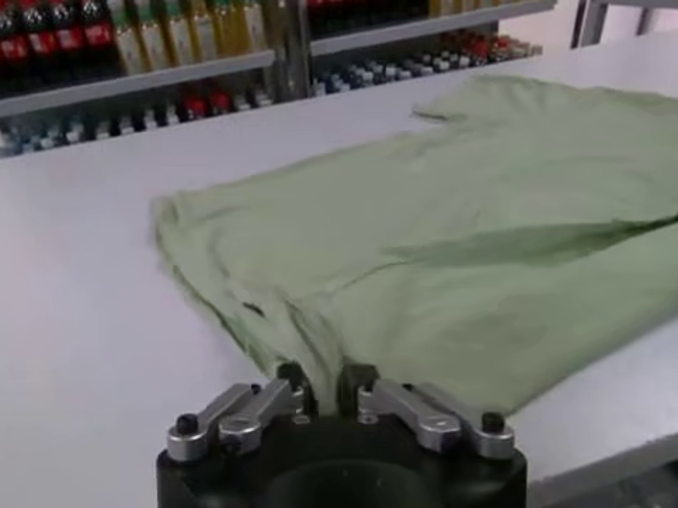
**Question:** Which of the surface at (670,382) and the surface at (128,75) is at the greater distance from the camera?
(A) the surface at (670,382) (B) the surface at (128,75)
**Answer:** B

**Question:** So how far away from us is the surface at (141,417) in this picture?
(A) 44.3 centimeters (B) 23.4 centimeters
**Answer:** B

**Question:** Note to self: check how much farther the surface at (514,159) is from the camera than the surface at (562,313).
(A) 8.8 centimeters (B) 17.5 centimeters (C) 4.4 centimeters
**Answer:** B

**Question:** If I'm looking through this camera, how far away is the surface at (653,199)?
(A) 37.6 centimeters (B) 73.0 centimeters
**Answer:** A

